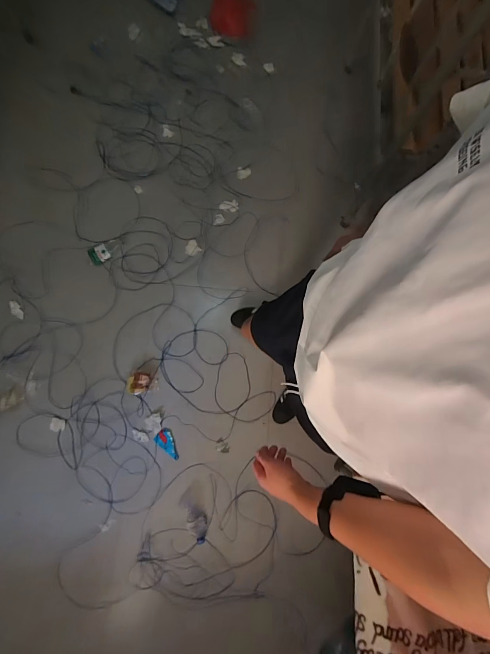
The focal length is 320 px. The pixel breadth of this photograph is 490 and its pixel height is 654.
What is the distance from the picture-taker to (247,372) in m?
1.522

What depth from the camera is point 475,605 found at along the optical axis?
11.29 inches

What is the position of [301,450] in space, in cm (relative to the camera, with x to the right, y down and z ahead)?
(25.1, 55.0, 143.6)

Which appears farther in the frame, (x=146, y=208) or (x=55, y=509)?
(x=146, y=208)

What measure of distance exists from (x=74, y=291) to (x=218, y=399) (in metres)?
0.940

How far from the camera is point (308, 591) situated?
138.0 cm

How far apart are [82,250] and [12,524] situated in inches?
51.01

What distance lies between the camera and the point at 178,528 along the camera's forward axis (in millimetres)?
1367

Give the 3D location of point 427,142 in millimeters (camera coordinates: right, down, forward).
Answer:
(653, -660, 1150)

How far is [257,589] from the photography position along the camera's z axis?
1.335 meters

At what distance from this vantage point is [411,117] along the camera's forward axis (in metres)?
1.054

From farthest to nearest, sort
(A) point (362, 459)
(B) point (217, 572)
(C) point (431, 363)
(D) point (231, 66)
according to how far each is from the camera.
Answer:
(D) point (231, 66) → (B) point (217, 572) → (A) point (362, 459) → (C) point (431, 363)

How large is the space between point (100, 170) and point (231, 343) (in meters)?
1.250

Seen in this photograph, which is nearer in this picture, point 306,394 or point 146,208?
point 306,394

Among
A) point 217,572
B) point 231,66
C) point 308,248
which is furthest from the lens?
point 231,66

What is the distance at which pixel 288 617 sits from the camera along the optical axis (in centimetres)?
134.4

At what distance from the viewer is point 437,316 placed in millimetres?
224

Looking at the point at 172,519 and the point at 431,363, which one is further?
the point at 172,519

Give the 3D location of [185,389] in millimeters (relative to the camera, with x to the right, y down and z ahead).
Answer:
(-276, 292, 1502)

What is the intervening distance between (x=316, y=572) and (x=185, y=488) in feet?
2.213

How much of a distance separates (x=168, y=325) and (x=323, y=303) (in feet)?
4.125

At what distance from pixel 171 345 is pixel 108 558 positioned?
0.943m

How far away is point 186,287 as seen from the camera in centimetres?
163.8
